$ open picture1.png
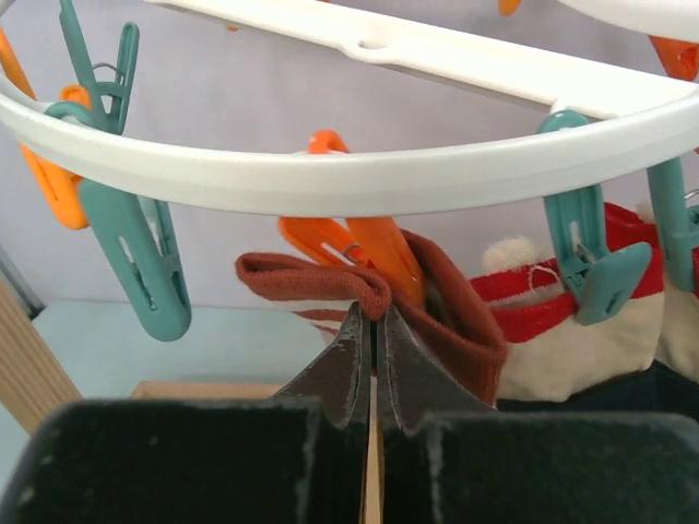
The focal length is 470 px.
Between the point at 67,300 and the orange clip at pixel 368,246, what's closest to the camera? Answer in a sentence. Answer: That's the orange clip at pixel 368,246.
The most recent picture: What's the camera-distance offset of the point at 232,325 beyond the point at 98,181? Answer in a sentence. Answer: Depth difference is 57.3 centimeters.
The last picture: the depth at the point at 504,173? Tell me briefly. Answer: About 10.7 centimeters from the camera.
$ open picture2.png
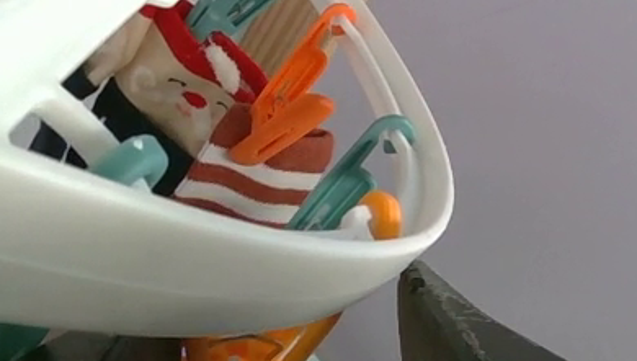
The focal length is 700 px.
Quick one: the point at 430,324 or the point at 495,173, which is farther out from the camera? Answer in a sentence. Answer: The point at 495,173 is more distant.
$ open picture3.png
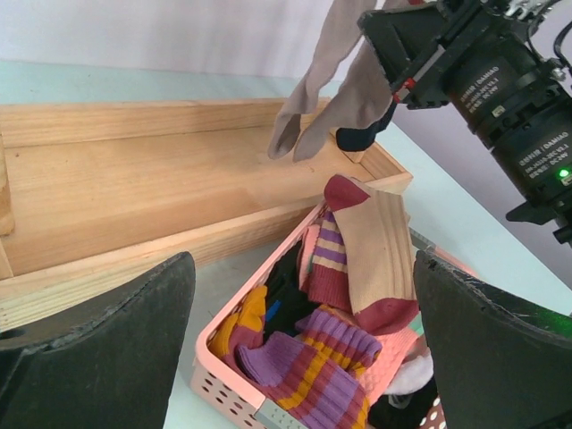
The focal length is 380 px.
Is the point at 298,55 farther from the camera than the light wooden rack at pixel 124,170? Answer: yep
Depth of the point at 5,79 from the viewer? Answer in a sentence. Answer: Its depth is about 52.8 centimeters.
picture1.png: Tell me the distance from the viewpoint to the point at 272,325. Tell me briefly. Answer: Estimated at 69.5 centimeters.
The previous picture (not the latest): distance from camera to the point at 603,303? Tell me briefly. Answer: About 63.1 centimeters.
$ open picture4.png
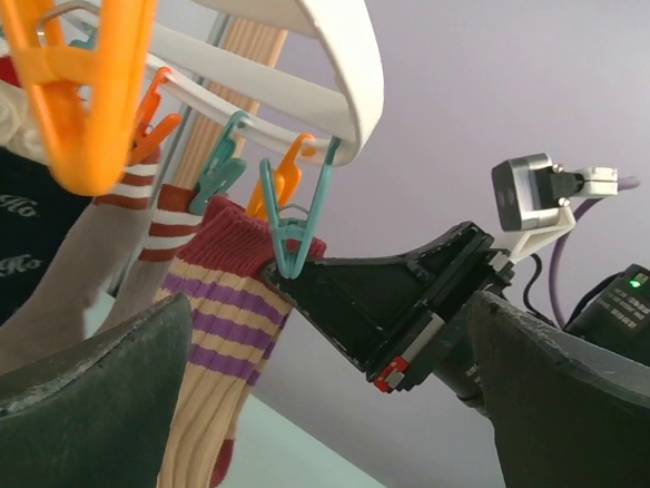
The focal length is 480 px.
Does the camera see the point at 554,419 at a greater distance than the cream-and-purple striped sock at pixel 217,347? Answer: nope
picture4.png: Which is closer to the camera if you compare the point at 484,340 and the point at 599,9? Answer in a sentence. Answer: The point at 484,340 sits closer.
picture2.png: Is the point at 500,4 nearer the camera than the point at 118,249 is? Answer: nope
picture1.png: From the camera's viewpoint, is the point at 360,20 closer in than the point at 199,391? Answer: yep
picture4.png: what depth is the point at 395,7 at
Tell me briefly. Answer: About 67.6 centimeters.
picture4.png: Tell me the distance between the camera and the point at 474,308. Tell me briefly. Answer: Close to 14.5 centimeters.
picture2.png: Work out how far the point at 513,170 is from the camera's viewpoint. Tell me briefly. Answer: Close to 65.7 centimeters.
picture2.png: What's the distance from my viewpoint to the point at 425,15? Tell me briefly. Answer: Looks like 68.0 centimeters.
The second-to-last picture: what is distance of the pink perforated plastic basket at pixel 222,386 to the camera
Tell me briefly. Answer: 28.6 centimeters.
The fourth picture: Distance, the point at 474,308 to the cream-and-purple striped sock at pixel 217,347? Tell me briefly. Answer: Close to 18.4 centimeters.
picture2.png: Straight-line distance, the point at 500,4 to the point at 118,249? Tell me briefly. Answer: Straight line: 61.5 centimeters.
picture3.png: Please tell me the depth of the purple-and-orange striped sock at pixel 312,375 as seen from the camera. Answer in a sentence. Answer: The camera is 32.0 centimeters from the purple-and-orange striped sock at pixel 312,375.
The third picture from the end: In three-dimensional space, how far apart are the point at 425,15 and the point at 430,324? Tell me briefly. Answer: Just about 60.4 centimeters.
